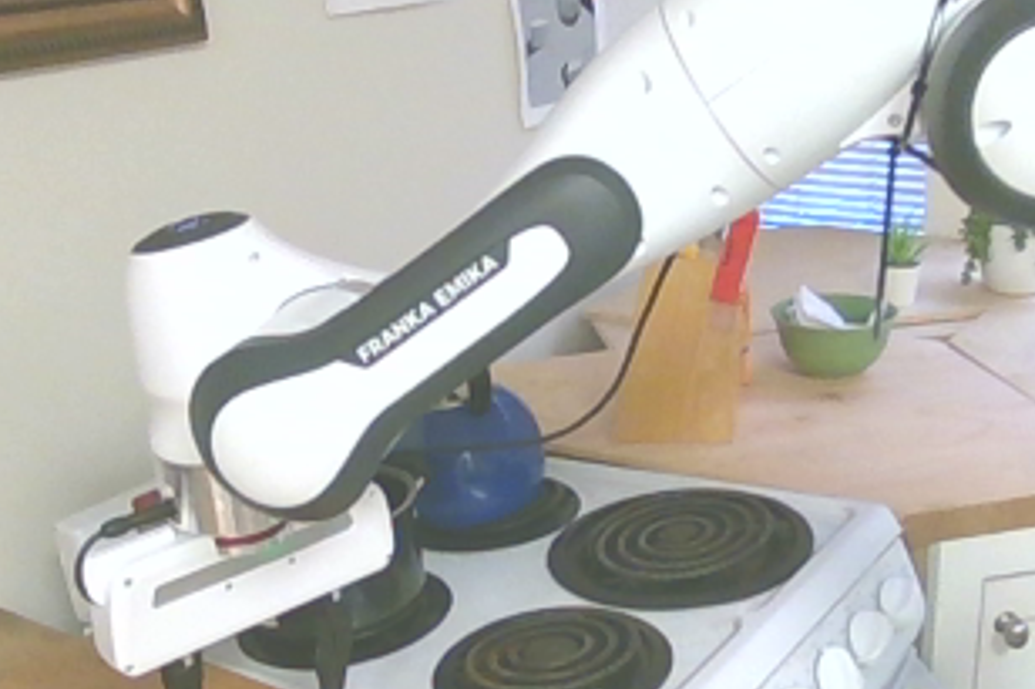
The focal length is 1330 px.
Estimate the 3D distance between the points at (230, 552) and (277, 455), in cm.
18.7
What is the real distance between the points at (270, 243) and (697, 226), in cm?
24.9
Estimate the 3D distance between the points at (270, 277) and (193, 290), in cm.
4.2
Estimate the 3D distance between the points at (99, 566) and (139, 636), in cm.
5.0
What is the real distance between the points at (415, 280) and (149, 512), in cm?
26.3
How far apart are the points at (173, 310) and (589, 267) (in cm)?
25.2
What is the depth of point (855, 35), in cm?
57.8
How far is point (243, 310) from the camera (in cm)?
73.8
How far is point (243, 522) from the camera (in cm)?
78.6
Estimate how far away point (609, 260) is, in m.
0.61
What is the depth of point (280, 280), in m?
0.73
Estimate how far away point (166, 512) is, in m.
0.79
